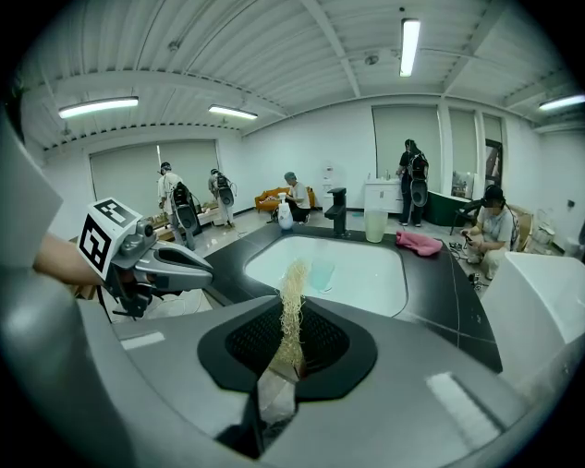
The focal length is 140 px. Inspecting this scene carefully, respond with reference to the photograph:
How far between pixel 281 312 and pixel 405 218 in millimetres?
3125

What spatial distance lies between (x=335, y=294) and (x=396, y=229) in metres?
2.61

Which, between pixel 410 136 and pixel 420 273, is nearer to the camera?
pixel 420 273

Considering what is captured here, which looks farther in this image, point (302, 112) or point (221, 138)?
point (221, 138)

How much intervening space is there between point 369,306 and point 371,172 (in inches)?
136.37

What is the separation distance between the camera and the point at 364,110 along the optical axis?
2.30 m

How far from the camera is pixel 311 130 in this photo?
3.04 m

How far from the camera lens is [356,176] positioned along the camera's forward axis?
3.02 meters

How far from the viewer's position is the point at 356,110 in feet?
7.81

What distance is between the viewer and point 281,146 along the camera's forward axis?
358.0 centimetres

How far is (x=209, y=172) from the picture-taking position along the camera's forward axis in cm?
362.8

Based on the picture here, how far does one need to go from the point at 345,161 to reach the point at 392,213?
1664mm

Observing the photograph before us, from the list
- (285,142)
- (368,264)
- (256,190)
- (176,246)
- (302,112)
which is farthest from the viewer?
(256,190)

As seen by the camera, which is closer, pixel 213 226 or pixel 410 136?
pixel 410 136

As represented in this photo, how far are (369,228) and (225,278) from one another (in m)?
0.48

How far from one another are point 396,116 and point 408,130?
39.8 cm

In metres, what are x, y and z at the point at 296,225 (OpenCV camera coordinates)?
(0.018, -0.041, 0.692)

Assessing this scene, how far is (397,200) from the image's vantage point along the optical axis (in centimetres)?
240.5

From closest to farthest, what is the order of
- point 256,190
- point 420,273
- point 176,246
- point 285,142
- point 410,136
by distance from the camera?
point 176,246, point 420,273, point 410,136, point 285,142, point 256,190

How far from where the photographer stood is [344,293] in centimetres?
29.1

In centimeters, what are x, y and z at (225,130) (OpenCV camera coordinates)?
(-216.2, -328.0, 356.4)

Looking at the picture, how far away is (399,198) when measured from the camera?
7.771 feet

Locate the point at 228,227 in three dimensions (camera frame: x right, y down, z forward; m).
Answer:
(-1.597, -0.155, 3.324)
